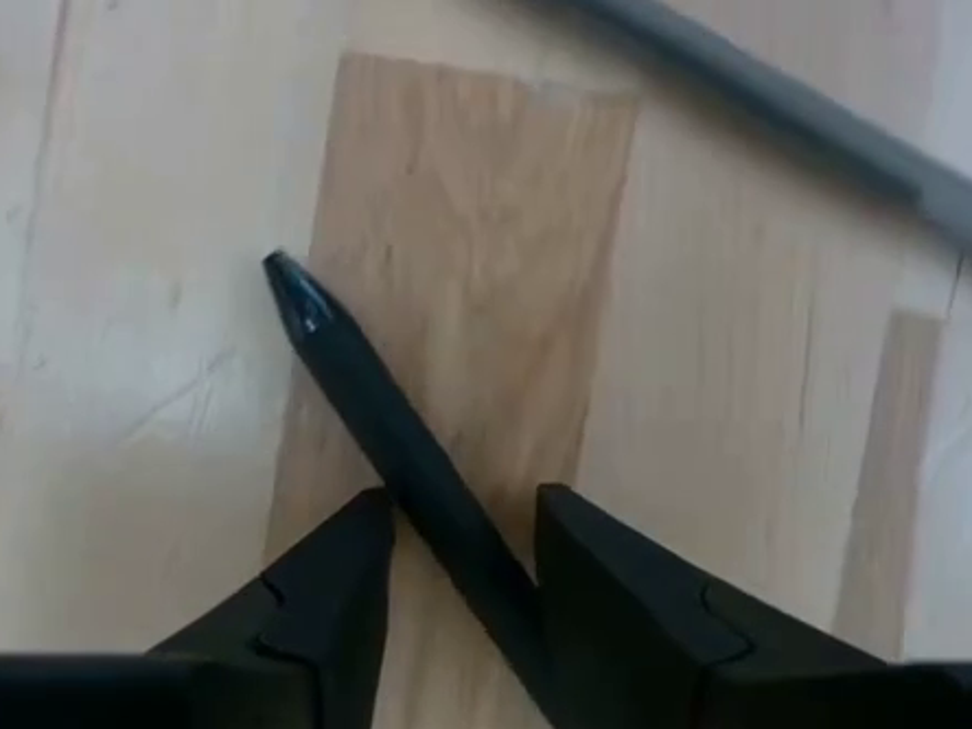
Prompt: left or right of the gripper, the black pen at pixel x=375, y=417? Answer in JSON.
Response: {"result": "left"}

Prompt: Estimate the camera's range to the black pen at pixel x=375, y=417. Give it in centimetres. Answer in JSON.
Response: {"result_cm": 9}

Prompt: Teleop check: in the wrist view, should I jog up or down to line up with the black pen at pixel x=375, y=417, and how far? Give it in centimetres. Answer in JSON. Positive means up.
Response: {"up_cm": 2}

Prompt: tool tip to the shaft at pixel x=452, y=535, distance please
Give it in centimetres. Answer in JSON.
Response: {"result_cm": 2}

